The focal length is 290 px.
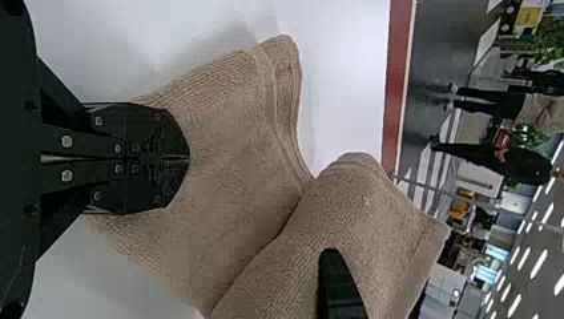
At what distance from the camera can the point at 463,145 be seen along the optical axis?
14.700 feet

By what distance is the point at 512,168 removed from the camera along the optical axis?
401.4 cm

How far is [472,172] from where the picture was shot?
21.959ft
